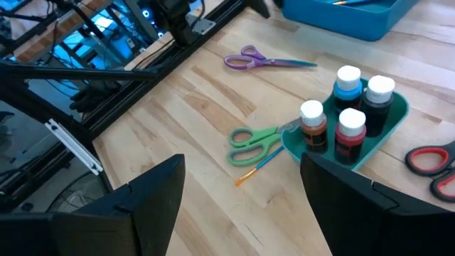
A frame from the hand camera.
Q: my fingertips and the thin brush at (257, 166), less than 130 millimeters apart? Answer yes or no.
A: no
